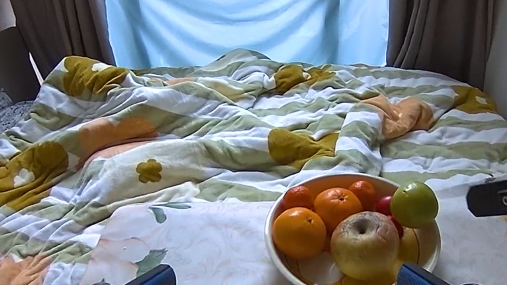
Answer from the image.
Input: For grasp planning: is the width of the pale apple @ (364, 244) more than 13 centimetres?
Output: nope
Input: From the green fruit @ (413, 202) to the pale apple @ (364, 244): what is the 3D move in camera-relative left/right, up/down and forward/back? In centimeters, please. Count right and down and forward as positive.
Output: [-6.3, 3.8, -3.8]
